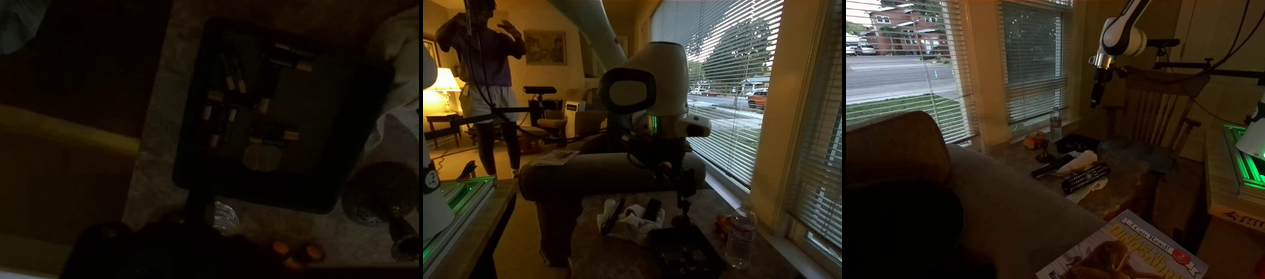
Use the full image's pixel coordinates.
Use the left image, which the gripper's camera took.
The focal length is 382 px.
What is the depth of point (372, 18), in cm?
36.4
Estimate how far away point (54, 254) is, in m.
0.608
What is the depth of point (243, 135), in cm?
41.0
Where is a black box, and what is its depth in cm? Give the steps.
Location: (343, 116)
Opposite edges: (187, 98), (365, 141)
Size in pixels = √((365 - 187)² + (141 - 98)²) = 183 px
Actual size ≈ 17.6 cm
Distance = focal length · actual size / size in pixels = 382 · 17.6 / 183 = 36.7 cm
